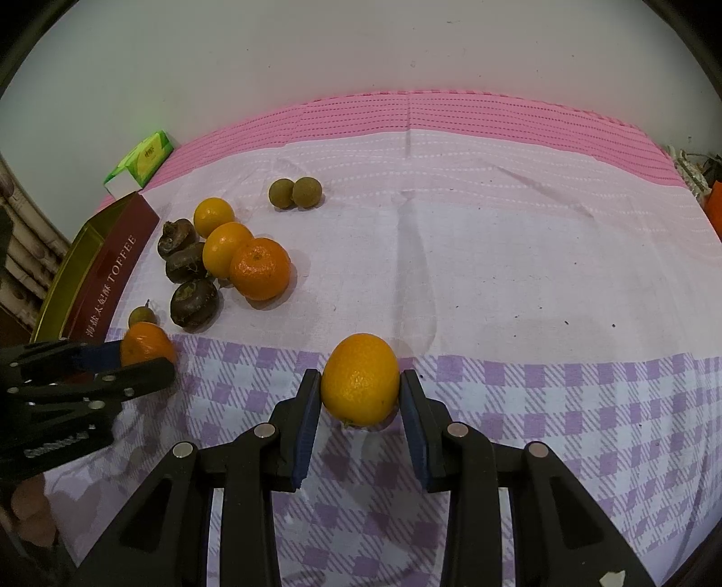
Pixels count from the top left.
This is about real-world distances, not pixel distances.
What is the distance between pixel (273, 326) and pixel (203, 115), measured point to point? The segment joining pixel (273, 326) and pixel (203, 115) has a length of 46.9 cm.
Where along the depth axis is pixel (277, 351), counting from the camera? The camera sees pixel (277, 351) at a depth of 15.3 cm.
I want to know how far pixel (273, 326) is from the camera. Along the camera's viewing axis, pixel (273, 326) is 16.1 cm out.
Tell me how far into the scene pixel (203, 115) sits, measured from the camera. Pixel (203, 115) appears at a camera distance of 35.7 cm.
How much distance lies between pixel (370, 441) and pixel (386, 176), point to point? Straight-line distance, pixel (370, 441) to pixel (386, 176): 19.7 cm.
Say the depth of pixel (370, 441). The distance between the lens and pixel (370, 441) is 12.1 cm.
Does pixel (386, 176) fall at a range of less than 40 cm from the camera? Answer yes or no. Yes.
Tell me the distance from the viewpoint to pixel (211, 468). The depth of pixel (211, 468) is 6.3 cm.
